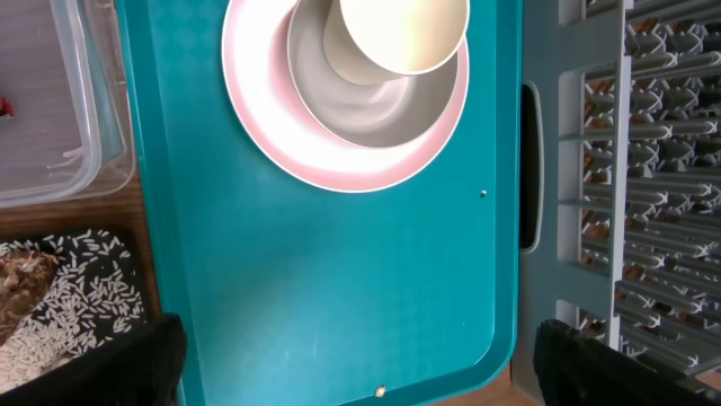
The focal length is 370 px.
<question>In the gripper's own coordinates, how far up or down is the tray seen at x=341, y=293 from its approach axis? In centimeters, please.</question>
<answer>down by 13 cm</answer>
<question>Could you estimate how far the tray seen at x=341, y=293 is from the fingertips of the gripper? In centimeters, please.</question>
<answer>22 cm</answer>
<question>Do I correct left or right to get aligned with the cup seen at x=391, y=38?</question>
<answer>right</answer>
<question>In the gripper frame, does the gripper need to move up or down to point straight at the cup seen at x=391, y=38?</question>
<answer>up</answer>
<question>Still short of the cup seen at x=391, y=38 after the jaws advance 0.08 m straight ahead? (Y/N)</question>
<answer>Y</answer>
